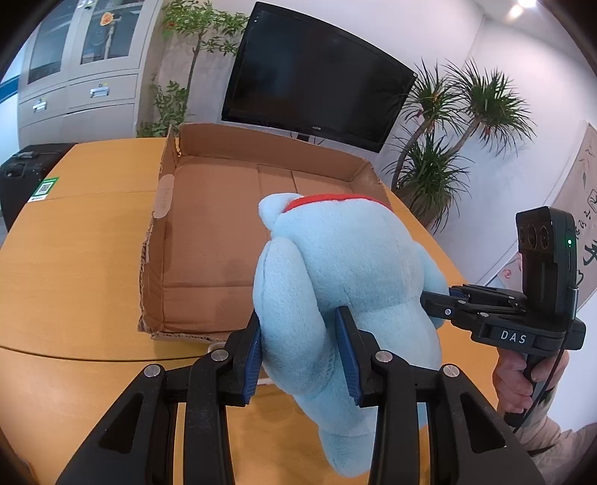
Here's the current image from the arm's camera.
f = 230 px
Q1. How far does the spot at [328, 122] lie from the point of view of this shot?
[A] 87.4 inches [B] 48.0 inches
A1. [B] 48.0 inches

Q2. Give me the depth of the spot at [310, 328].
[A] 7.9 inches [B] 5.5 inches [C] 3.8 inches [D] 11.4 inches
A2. [C] 3.8 inches

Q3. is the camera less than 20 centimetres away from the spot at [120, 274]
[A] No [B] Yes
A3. [A] No

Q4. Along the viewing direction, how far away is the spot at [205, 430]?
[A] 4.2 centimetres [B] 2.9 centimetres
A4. [A] 4.2 centimetres

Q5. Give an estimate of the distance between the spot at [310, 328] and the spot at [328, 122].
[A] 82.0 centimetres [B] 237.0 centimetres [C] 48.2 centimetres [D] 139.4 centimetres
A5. [D] 139.4 centimetres

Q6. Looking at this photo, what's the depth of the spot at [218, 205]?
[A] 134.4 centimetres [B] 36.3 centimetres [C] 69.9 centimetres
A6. [B] 36.3 centimetres

